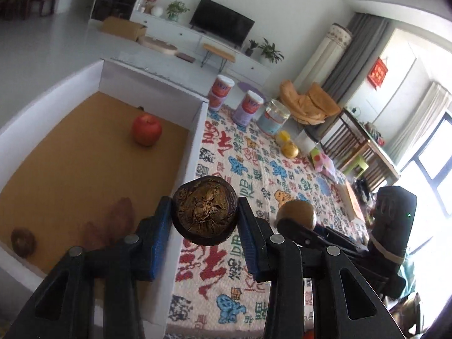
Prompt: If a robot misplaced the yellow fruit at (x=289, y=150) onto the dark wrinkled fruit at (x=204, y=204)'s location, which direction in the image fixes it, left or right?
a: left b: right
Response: b

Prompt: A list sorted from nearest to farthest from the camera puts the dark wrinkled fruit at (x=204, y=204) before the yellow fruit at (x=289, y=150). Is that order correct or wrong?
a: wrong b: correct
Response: b

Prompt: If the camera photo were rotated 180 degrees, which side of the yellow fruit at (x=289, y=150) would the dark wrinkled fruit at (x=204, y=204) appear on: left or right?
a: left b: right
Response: b

